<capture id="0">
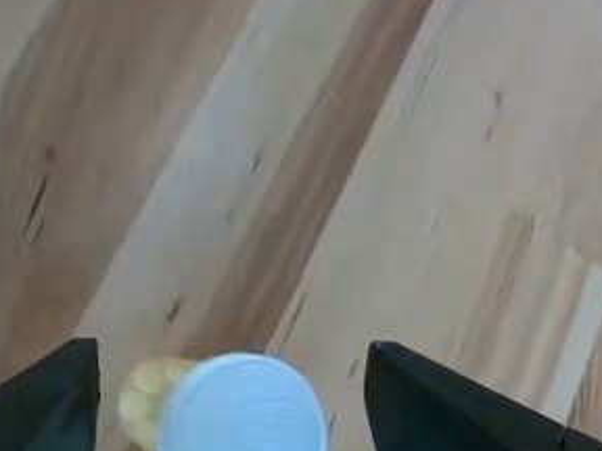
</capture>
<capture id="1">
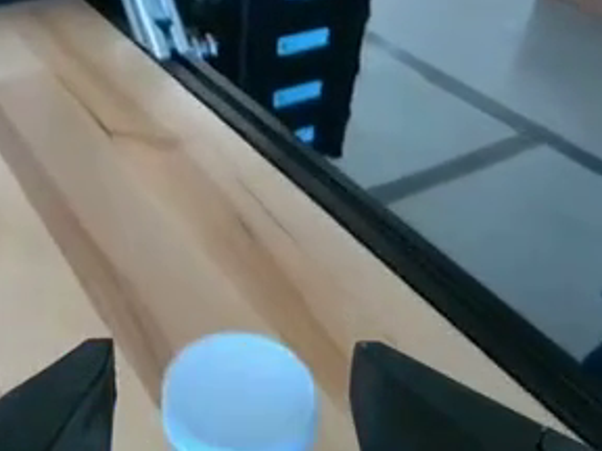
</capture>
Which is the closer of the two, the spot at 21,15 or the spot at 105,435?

The spot at 105,435.

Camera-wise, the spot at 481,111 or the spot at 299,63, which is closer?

The spot at 299,63.

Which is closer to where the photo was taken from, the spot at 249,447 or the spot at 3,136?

The spot at 249,447.

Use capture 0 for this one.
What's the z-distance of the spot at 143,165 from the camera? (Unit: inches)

6.6 inches.

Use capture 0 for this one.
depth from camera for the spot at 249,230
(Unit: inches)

6.9 inches.

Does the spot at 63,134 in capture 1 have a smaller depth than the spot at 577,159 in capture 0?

No.

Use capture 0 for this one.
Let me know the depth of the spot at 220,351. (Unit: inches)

6.6 inches.

